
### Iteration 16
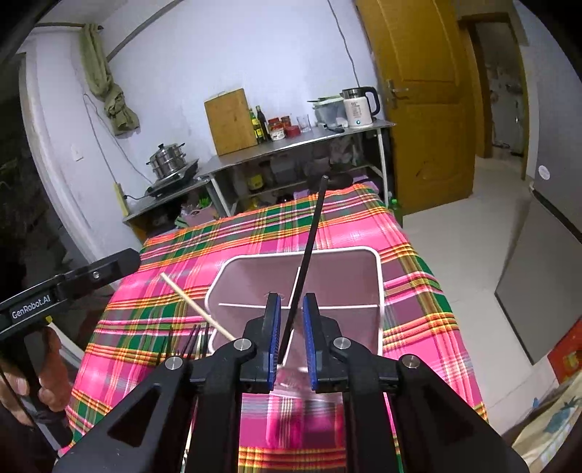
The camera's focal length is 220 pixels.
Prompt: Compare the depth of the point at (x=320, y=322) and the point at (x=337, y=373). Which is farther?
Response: The point at (x=320, y=322).

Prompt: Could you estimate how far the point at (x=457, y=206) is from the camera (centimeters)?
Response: 142.8cm.


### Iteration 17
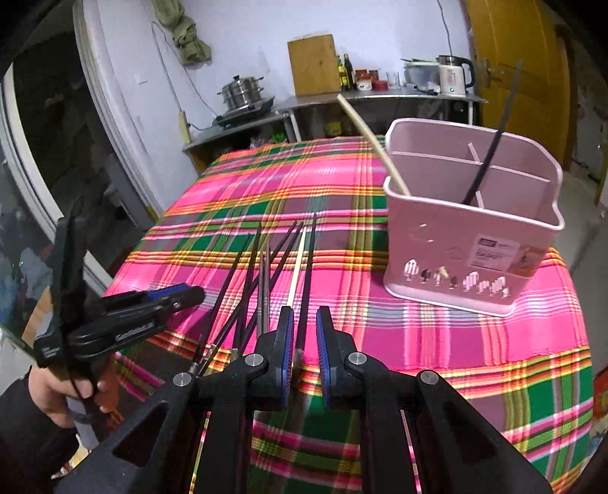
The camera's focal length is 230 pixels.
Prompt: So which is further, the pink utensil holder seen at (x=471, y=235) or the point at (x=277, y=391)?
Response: The pink utensil holder seen at (x=471, y=235).

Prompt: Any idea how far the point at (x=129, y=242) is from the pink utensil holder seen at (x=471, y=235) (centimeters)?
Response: 263.5cm.

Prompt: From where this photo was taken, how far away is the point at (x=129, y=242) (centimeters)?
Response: 194.8cm.

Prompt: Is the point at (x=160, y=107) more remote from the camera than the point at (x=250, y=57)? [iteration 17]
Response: No.

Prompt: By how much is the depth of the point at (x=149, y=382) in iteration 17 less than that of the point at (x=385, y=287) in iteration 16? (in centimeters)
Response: 9.9cm.

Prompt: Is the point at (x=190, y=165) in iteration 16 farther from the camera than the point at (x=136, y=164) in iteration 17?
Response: Yes.

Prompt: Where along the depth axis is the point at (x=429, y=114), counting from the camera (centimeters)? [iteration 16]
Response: 107.4cm.

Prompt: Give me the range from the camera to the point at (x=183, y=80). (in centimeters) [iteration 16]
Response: 117.2cm.

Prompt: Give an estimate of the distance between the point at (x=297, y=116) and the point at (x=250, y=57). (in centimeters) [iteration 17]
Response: 69.9cm.

